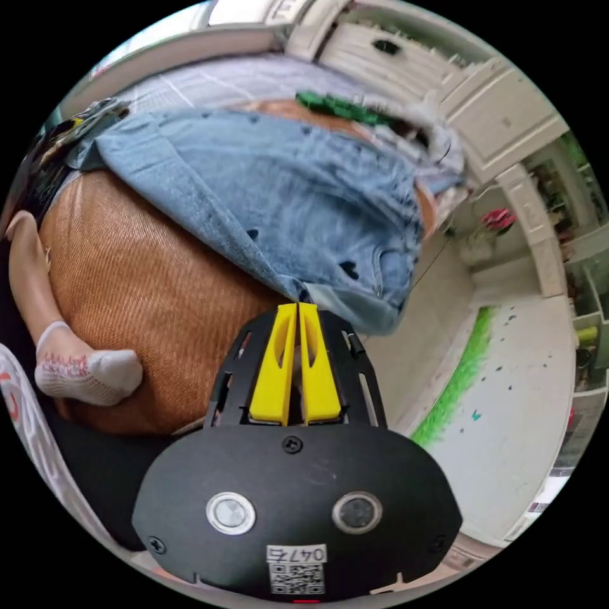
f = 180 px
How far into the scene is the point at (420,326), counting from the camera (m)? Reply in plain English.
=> The camera sees the point at (420,326) at a depth of 1.068 meters.
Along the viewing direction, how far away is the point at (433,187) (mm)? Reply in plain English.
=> From where the picture was taken, the point at (433,187) is about 489 millimeters away.
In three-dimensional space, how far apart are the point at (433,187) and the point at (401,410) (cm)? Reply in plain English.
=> The real-world distance between the point at (433,187) and the point at (401,410) is approximately 121.4 centimeters.
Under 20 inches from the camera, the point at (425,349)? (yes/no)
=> No
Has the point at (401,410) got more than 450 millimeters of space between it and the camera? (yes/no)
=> Yes
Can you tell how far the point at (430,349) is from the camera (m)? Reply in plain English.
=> The point at (430,349) sits 1.074 meters from the camera.
